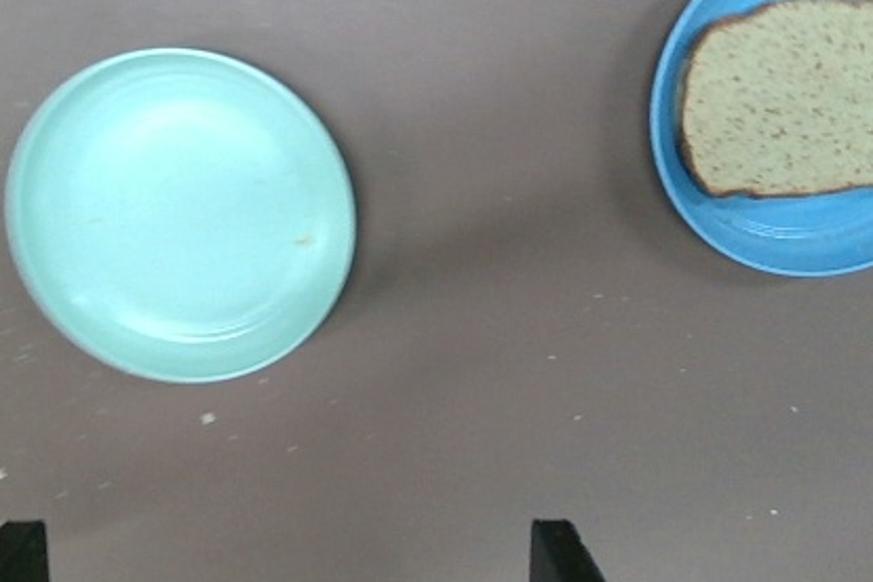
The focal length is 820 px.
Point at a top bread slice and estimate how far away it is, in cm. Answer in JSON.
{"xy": [808, 98], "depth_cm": 43.6}
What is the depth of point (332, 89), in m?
0.465
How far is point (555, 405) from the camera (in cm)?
51.5
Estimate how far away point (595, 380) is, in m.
0.510
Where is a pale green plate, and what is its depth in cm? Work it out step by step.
Location: (180, 207)
Edge pixels: (7, 215), (355, 215)
Apparent span = 355 − 7 = 348 px
Actual span ≈ 20.0 cm
Distance from the camera = focal length × actual span / apparent span = 820 × 20.0 / 348 = 47.1 cm
